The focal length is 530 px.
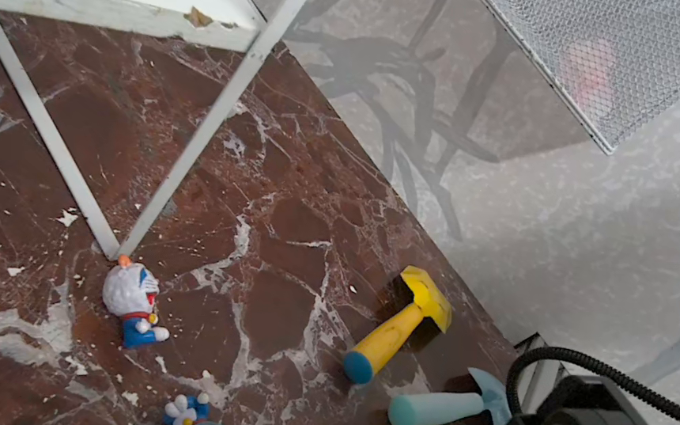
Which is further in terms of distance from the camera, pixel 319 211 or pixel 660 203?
pixel 660 203

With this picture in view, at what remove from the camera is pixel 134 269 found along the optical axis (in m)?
0.28

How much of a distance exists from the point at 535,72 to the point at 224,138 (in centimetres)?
36.9

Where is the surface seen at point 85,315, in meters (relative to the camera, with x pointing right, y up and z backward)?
(-0.142, -0.054, -0.280)

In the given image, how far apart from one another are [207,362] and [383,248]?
0.883 ft

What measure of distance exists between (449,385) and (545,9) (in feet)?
1.25

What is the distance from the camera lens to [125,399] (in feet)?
0.87

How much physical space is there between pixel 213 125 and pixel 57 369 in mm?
138

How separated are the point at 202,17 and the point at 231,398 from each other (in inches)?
8.03

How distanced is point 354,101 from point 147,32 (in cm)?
55.7

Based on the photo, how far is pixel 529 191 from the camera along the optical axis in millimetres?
659

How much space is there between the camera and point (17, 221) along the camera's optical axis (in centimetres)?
28.6

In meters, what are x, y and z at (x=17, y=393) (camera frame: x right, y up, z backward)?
(-0.152, -0.080, -0.232)

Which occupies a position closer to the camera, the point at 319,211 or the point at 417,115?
the point at 319,211

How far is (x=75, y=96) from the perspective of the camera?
1.234 feet

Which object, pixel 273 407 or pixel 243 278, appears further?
pixel 243 278

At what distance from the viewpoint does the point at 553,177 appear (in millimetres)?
645

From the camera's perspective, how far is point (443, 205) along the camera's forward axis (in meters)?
0.71

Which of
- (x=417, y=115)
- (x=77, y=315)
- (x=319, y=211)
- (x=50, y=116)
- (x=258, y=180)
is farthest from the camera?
(x=417, y=115)

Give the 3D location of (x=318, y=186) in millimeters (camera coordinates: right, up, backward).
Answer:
(-24, 21, -531)

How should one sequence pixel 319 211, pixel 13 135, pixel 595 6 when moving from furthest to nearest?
1. pixel 595 6
2. pixel 319 211
3. pixel 13 135

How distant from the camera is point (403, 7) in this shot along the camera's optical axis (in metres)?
0.69

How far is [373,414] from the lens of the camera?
15.34 inches
